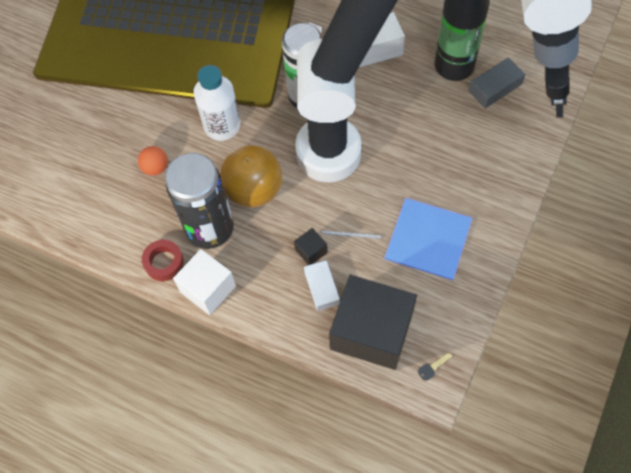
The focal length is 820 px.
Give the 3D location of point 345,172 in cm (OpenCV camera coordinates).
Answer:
(4.1, -8.6, 111.4)

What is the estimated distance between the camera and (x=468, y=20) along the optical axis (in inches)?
42.08

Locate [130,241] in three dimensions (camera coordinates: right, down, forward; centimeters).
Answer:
(-24.4, 0.7, 110.1)

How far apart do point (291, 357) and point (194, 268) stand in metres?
0.163

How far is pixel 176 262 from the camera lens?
1065 millimetres

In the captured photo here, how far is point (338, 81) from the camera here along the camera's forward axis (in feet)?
3.100

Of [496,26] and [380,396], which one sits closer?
[380,396]

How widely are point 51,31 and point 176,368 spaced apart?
0.736 m

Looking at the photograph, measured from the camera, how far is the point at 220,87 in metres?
1.076

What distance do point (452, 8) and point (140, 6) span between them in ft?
1.572

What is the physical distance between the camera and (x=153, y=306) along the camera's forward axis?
1.745 metres

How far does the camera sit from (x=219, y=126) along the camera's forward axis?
3.707 ft

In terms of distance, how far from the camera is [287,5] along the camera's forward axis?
1244 mm

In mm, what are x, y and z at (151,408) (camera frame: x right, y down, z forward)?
(-326, 342, 1655)

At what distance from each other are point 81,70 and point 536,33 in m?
0.659

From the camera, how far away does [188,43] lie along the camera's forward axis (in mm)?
1219

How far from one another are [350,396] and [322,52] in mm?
900

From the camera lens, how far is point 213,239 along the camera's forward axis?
1.064 metres

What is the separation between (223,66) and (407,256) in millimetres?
394
